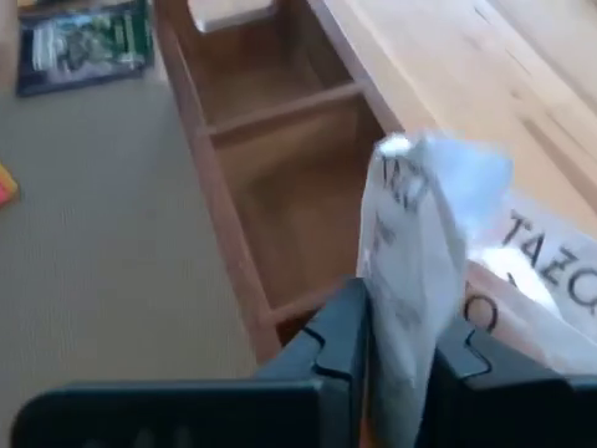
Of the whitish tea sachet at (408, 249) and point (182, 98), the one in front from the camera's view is the whitish tea sachet at (408, 249).
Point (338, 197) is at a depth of 19.4 centimetres.
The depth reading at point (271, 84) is 22.7 centimetres.
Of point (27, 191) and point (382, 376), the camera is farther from point (27, 191).
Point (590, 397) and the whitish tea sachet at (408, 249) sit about 4.0 centimetres from each other.
